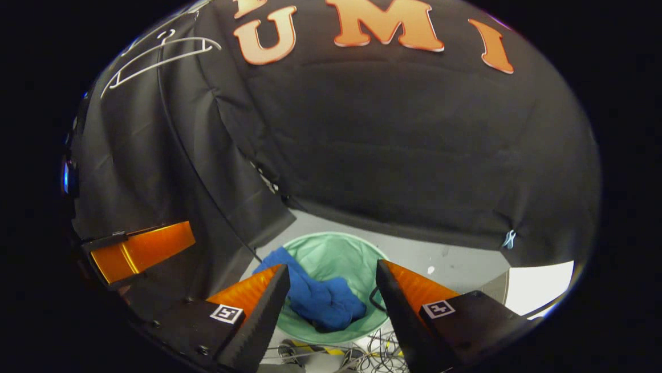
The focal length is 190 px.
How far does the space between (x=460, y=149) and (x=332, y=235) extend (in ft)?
2.148

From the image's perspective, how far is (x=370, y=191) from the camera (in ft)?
2.956

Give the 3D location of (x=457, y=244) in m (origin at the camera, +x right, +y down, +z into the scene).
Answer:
(0.786, 0.397, 0.882)

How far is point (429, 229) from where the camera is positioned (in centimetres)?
92.2

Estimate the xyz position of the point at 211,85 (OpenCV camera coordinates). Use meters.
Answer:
(-0.761, -0.744, 0.806)

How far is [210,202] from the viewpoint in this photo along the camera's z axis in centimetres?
74.4

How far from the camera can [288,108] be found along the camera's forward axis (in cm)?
80.0

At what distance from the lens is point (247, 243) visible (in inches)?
34.79

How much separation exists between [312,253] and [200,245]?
0.691m

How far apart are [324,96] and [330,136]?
0.212m

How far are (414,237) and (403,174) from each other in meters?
0.462

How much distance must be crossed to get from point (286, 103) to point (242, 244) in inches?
35.35

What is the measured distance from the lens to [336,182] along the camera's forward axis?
3.095ft

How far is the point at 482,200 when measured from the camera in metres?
0.701

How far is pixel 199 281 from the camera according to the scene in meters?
0.667

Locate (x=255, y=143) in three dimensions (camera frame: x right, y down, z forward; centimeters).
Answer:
(-44.2, -29.3, 98.4)

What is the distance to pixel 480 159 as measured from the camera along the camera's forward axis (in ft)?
1.969

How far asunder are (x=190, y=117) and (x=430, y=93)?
46.69 inches

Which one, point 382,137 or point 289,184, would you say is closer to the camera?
point 382,137

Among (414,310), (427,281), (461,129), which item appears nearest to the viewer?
(414,310)

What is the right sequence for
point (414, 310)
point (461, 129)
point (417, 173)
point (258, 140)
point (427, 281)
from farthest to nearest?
1. point (258, 140)
2. point (417, 173)
3. point (461, 129)
4. point (427, 281)
5. point (414, 310)

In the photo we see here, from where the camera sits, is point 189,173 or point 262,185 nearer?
point 189,173

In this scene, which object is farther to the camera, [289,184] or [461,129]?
[289,184]
